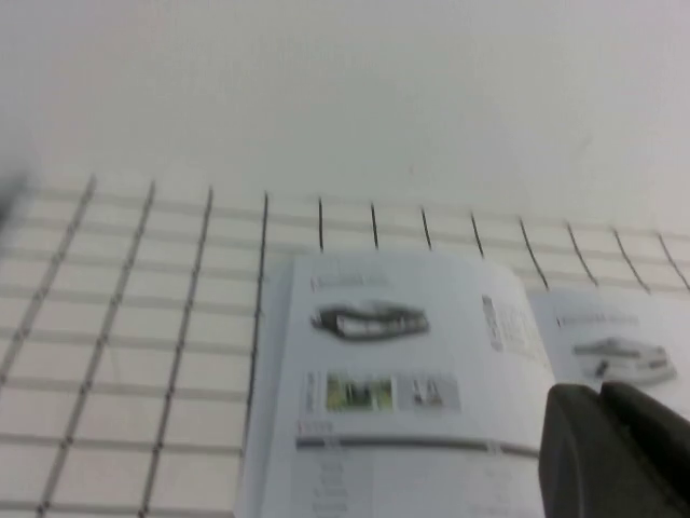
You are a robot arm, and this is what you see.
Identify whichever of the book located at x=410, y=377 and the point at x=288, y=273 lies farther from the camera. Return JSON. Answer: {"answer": "point at x=288, y=273"}
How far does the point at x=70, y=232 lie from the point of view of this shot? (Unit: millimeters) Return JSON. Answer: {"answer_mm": 548}
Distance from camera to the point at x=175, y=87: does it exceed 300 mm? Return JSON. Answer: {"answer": true}
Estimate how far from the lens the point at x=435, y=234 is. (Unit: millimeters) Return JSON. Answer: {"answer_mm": 638}
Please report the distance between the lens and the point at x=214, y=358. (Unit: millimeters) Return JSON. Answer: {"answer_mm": 461}
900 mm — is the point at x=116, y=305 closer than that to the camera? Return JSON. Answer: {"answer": true}
